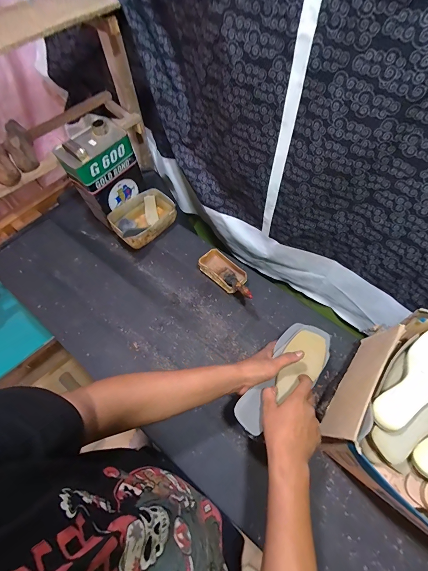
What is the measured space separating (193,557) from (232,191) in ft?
2.735

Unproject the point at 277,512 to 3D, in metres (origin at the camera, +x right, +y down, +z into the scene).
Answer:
(0.084, 0.297, 0.355)

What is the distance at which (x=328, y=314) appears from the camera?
101.5cm

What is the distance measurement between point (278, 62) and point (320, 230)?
40.1cm

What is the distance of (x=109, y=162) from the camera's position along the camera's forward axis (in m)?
0.690

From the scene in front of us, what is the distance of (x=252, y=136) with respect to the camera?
0.652 metres

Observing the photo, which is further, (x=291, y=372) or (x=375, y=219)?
(x=375, y=219)

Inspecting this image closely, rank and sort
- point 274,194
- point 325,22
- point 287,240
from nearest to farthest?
point 325,22 < point 274,194 < point 287,240

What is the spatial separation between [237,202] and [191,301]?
1.231ft

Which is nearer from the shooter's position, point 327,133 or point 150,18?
point 327,133

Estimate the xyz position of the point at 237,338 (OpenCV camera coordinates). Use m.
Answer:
(0.061, 0.135, 0.695)

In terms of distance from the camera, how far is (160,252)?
81.3cm

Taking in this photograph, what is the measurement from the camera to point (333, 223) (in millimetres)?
718

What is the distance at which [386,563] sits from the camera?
464mm

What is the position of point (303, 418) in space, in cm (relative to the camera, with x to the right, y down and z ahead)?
(14.1, 20.9, 42.5)

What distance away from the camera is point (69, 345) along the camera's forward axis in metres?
0.677

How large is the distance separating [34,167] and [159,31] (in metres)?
0.488

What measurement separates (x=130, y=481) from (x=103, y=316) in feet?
1.463

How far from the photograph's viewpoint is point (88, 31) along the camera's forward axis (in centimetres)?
75.4

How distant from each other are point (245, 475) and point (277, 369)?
0.224m

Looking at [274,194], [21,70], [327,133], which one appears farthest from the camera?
[21,70]

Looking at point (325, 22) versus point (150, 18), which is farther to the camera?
point (150, 18)

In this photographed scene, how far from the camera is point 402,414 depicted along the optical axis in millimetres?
444
